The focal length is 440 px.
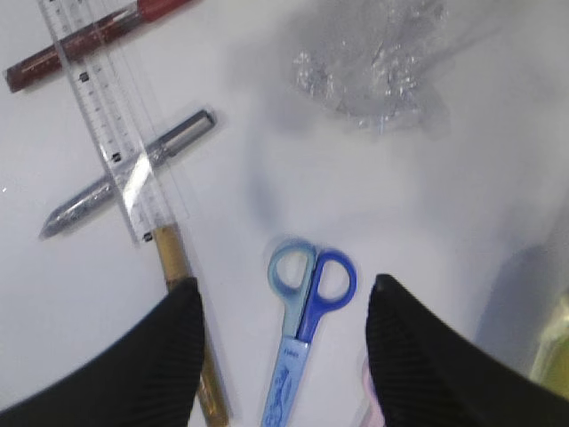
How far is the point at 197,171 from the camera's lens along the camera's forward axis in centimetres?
27.2

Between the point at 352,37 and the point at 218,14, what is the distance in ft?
0.267

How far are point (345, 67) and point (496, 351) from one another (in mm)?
186

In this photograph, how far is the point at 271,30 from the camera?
0.848 feet

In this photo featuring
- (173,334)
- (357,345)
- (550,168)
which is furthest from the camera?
(357,345)

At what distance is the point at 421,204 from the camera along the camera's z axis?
0.253m

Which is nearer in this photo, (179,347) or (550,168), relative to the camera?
(179,347)

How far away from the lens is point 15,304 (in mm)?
299

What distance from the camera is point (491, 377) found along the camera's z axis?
0.235ft

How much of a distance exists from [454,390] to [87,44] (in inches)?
10.77

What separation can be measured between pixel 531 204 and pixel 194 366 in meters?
0.213

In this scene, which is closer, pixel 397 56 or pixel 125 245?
pixel 397 56

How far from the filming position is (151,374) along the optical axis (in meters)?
0.078

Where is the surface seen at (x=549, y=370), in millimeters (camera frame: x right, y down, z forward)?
(149, 98, 248)

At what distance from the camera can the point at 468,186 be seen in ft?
0.816

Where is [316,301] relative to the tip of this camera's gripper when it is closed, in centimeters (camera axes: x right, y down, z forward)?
(2.0, 3.7, 14.1)

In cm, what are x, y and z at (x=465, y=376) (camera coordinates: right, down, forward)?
(2.9, 2.9, 7.2)

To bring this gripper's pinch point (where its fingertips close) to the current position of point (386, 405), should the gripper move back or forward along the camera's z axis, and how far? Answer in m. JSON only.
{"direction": "back", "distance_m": 0.018}

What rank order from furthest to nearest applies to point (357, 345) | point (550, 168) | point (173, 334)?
point (357, 345), point (550, 168), point (173, 334)

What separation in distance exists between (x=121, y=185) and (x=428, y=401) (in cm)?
23.2

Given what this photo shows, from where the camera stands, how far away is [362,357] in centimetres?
26.6

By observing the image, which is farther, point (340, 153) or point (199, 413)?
point (199, 413)

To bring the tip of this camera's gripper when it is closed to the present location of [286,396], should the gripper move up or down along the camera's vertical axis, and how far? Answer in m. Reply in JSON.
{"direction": "down", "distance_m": 0.096}

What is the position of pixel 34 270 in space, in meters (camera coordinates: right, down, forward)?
(-0.169, 0.050, 0.295)

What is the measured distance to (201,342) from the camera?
114 mm

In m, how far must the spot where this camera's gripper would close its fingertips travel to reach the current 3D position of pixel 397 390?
0.040

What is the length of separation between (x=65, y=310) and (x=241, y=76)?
0.194m
